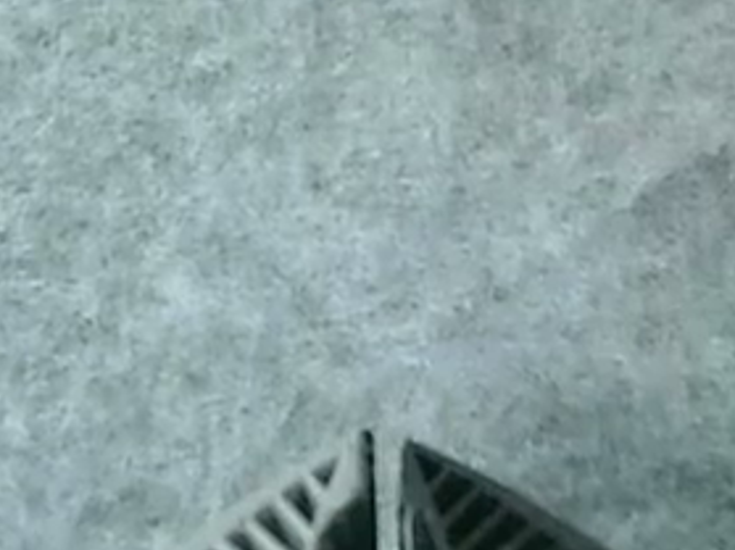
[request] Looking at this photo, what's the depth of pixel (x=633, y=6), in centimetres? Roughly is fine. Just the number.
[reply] 21
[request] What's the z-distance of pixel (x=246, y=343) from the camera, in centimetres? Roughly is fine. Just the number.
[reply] 19
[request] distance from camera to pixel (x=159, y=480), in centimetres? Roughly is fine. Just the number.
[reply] 18
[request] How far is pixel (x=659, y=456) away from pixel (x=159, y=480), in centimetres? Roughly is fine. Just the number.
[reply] 7
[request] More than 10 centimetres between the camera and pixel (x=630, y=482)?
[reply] yes
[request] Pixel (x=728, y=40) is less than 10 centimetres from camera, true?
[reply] no
